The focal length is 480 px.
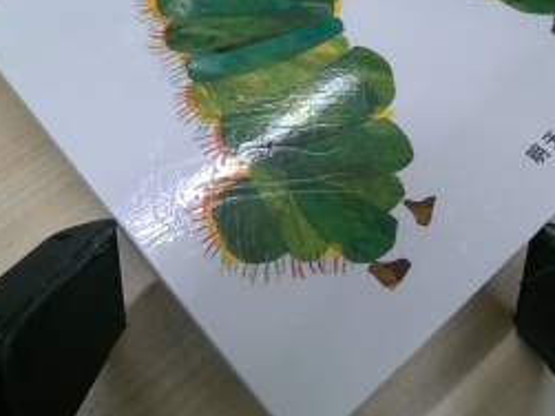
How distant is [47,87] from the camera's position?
0.325ft

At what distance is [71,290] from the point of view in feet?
0.234

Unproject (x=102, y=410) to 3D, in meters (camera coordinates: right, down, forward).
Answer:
(-0.035, 0.040, 0.094)

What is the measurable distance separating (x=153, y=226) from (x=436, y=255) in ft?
0.164

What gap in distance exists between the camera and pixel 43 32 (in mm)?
105

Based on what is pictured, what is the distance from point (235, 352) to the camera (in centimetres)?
7.7

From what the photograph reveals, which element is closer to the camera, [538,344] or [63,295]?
[63,295]

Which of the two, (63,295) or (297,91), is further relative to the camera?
(297,91)

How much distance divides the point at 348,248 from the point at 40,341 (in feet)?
0.162

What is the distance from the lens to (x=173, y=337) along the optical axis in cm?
10.1

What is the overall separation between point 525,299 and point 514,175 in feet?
0.081

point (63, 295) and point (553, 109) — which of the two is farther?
point (553, 109)

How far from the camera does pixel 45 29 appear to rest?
0.105 m

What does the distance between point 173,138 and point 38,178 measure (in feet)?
0.154

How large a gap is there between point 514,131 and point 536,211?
1.6cm

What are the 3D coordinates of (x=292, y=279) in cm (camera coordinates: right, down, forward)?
(0.3, 1.2, 8.2)

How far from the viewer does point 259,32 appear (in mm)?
104

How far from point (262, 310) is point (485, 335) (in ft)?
0.174

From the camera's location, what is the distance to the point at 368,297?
80 millimetres

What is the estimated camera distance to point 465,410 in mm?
94

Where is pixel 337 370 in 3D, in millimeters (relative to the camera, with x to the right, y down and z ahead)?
(10, 26, 76)
